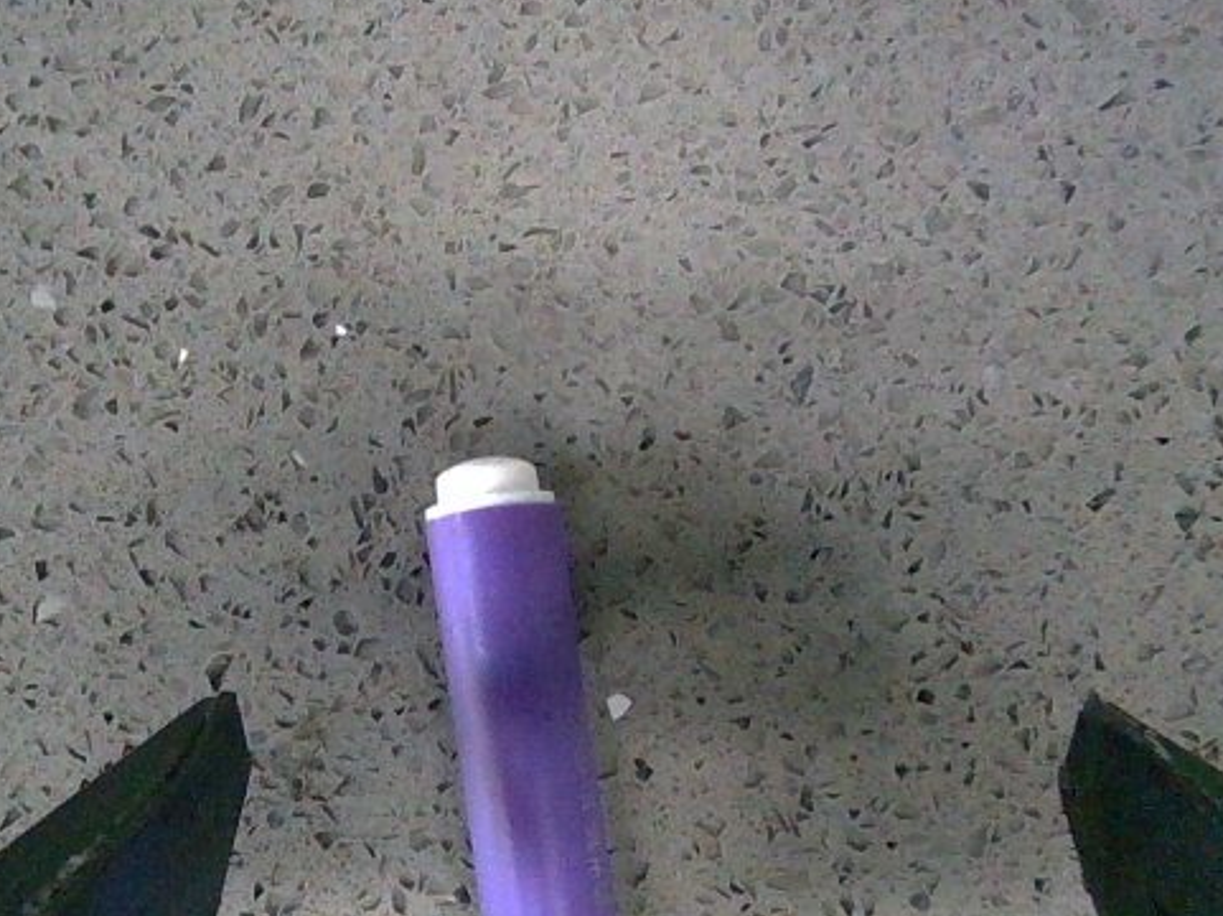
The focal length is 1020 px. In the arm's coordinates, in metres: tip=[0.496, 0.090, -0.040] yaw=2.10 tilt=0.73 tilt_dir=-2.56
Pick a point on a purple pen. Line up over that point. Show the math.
Purple pen: at (527, 846)
Where the gripper would land: (629, 740)
Error right in the image ≈ -0.013 m
Error up in the image ≈ -0.012 m
Image right, in the arm's axes = (cos(yaw), sin(yaw)) = (cos(2.10), sin(2.10)) = (-0.505, 0.863)
Image up, in the arm's axes = (-sin(yaw), cos(yaw)) = (-0.863, -0.505)
Move = error right * image right + error up * image up = -0.013 * (-0.505, 0.863) + (-0.012) * (-0.863, -0.505) = (0.017, -0.005) m
New position = tip + move = (0.496, 0.090) + (0.017, -0.005) = (0.513, 0.085) m
Distance to move = sqrt(0.017^2 + (-0.005)^2) = 0.018 m
Lined up before moving (within 0.02 m)? 0.018 < 0.02, so yes
